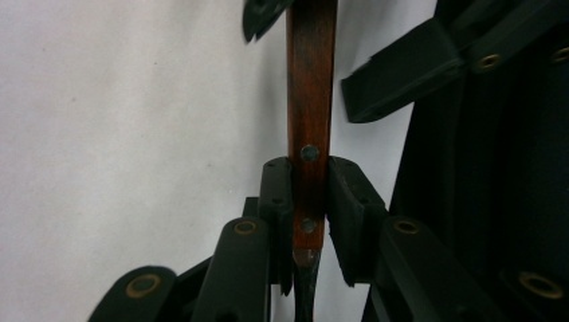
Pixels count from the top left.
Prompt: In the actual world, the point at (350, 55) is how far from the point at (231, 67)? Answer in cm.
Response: approx 5.6 centimeters

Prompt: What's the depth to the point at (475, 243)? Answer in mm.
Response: Approximately 205 millimeters.

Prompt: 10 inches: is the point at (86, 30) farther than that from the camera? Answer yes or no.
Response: no

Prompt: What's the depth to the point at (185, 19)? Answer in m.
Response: Roughly 0.119 meters from the viewpoint.

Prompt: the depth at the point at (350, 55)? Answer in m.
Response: I'd say 0.136 meters.

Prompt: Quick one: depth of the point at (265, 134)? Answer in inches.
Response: It's 5.0 inches away.

